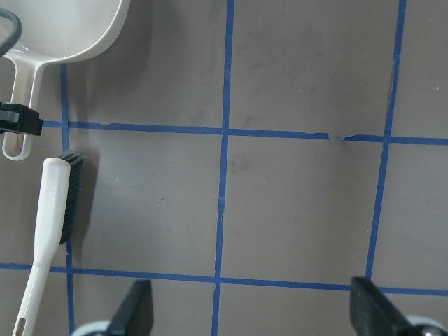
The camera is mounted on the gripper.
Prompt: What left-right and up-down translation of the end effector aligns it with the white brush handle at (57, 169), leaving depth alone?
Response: Slide 244 millimeters to the left and 29 millimeters up.

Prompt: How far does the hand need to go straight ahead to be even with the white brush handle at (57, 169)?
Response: About 289 millimeters along the axis.

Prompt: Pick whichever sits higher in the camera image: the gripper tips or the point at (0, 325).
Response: The gripper tips are higher in the camera image.

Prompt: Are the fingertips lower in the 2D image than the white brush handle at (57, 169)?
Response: Yes.

